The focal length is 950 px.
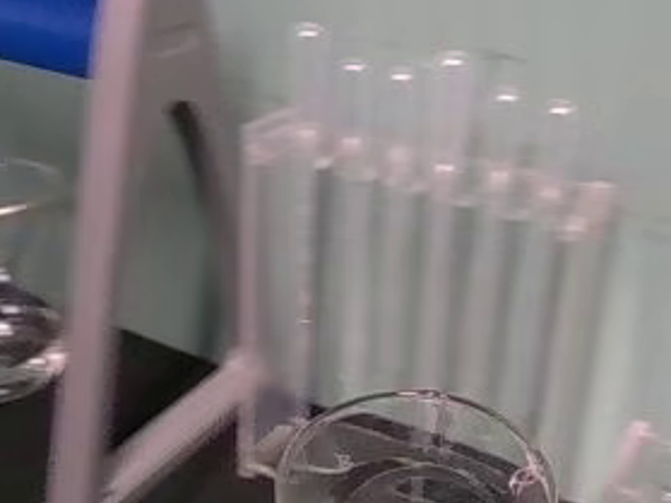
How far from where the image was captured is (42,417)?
0.529 meters

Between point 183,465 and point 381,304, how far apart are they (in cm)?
13.1

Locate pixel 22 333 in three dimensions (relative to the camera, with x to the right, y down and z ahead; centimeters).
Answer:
(-17.6, 4.6, 54.0)

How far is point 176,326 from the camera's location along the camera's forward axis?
1.959 feet

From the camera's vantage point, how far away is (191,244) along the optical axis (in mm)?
564

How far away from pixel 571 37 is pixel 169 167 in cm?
24.6

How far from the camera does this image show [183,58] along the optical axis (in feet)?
1.370

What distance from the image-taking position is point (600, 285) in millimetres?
434

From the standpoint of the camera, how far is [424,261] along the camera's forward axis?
1.544ft

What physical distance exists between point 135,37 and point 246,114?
0.409 ft

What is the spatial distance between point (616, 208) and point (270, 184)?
155mm

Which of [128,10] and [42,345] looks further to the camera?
[42,345]

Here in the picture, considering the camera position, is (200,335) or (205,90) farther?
(200,335)

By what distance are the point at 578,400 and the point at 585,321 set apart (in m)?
0.044

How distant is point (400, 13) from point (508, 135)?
3.67 inches

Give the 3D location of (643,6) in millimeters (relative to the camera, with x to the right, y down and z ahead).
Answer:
(125, -100, 376)

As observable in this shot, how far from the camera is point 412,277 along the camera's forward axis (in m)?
0.480

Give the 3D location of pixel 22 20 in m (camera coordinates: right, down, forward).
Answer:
(-0.140, -0.104, 0.425)

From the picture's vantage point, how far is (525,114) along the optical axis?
0.373m

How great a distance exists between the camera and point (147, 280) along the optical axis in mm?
596

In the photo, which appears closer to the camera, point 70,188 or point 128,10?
point 128,10
